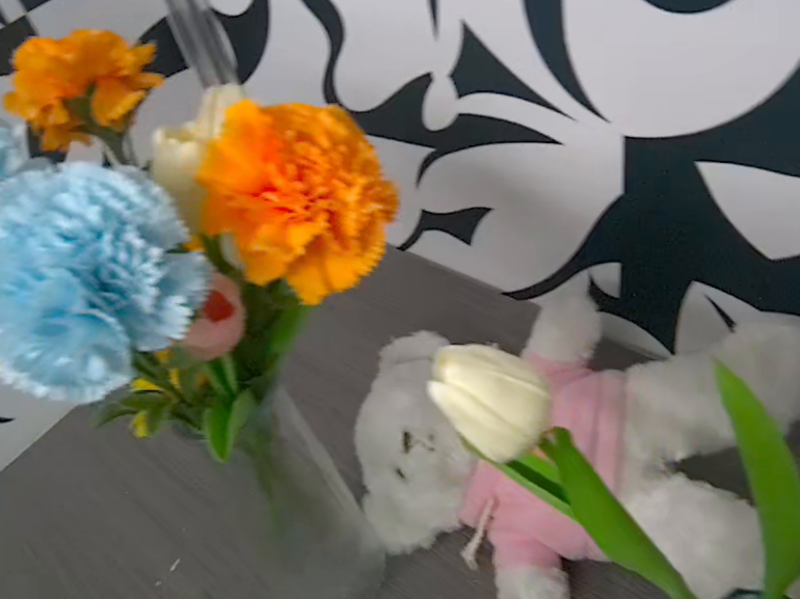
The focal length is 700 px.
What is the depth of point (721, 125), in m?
0.454
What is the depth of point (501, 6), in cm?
50.2
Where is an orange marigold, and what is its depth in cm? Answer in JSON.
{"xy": [300, 196], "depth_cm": 24.5}
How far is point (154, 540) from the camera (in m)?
0.585
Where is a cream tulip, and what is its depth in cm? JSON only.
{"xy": [495, 400], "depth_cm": 23.5}
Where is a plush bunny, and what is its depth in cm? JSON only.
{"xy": [647, 416], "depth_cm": 45.0}
